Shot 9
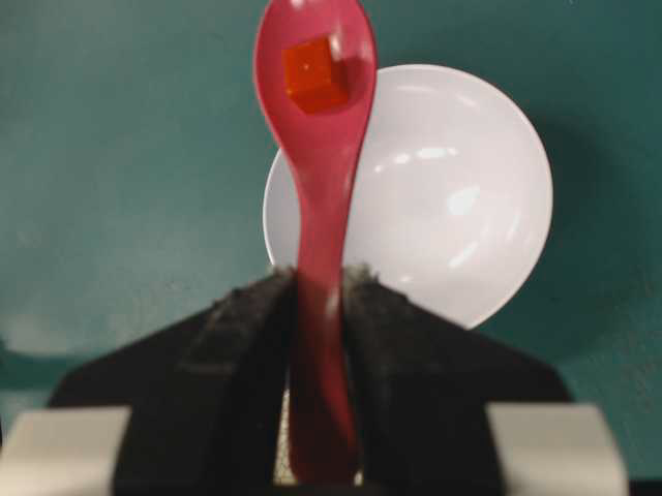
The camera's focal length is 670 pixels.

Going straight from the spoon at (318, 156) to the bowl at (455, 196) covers 0.241 metres.
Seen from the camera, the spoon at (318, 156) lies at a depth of 0.168 metres.
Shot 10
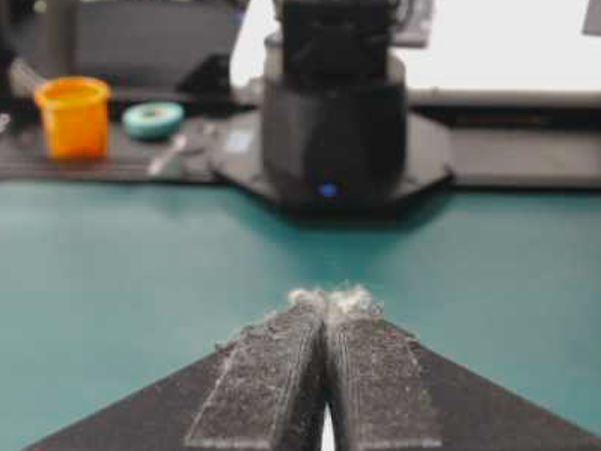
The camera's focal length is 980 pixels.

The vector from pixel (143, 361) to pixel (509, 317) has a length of 0.252 metres.
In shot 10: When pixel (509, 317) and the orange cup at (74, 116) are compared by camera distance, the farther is the orange cup at (74, 116).
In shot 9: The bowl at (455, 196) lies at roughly 0.395 metres from the camera.
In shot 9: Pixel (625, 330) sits 0.362 metres from the camera.
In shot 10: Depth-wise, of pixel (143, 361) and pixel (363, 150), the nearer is pixel (143, 361).
